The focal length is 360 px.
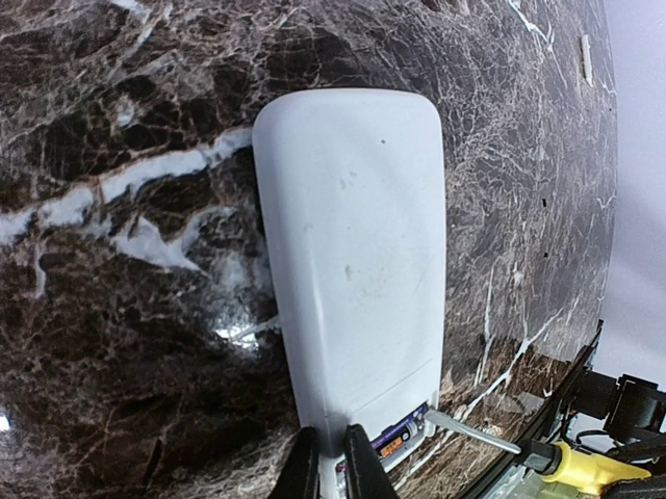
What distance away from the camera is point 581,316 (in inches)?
13.80

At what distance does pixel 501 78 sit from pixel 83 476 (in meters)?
0.225

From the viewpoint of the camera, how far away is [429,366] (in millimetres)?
111

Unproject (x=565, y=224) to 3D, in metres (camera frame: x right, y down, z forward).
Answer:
(0.194, -0.022, 0.241)

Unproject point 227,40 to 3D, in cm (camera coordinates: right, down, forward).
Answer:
(-2.3, -5.0, 7.2)

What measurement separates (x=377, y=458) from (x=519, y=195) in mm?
160

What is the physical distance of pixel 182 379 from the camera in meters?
0.080

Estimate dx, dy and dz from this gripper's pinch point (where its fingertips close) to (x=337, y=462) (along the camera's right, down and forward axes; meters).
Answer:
(0.002, 0.009, 0.002)

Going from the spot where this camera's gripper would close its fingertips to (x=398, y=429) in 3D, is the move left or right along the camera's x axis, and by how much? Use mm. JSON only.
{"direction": "right", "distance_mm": 24}

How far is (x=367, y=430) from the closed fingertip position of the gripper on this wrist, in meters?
0.013

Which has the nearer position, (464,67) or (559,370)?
(464,67)

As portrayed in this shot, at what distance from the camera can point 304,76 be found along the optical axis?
0.283ft

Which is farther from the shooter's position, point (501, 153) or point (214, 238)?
point (501, 153)

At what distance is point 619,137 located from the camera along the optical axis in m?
0.435

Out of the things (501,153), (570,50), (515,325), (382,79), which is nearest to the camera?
(382,79)

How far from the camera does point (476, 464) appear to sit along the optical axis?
0.217 m

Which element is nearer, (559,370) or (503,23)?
(503,23)

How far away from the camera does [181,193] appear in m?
0.073

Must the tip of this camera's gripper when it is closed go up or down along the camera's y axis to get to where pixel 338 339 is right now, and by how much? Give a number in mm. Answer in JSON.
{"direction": "up", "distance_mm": 33}

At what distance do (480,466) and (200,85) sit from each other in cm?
29.7

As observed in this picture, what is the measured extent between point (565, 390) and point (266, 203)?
0.458 meters

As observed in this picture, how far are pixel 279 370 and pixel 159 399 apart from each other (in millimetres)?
35

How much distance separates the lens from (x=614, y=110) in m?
0.395

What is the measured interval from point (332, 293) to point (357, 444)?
0.039 meters

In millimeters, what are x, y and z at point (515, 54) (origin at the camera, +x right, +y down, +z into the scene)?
(106, -109, 158)

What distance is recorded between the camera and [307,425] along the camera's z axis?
3.49 inches

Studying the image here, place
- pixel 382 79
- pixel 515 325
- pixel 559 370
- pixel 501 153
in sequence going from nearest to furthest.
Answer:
1. pixel 382 79
2. pixel 501 153
3. pixel 515 325
4. pixel 559 370
